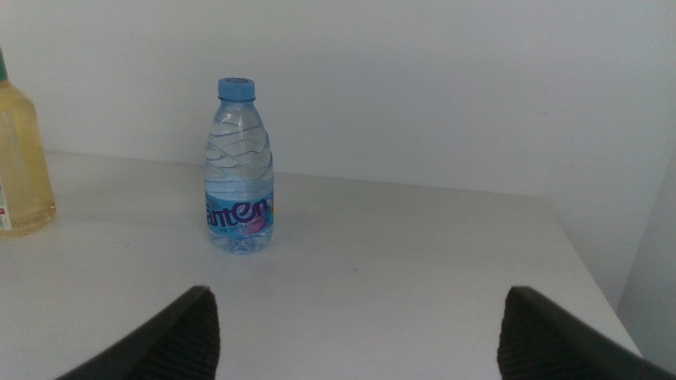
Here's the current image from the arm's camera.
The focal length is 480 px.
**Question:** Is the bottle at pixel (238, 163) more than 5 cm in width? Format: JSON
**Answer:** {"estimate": true}

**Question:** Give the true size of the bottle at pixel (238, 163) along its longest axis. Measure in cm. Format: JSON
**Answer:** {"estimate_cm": 17.1}

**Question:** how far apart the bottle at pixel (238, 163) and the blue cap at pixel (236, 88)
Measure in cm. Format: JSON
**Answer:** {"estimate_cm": 6.8}

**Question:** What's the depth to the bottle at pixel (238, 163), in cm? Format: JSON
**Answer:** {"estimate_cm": 44.3}

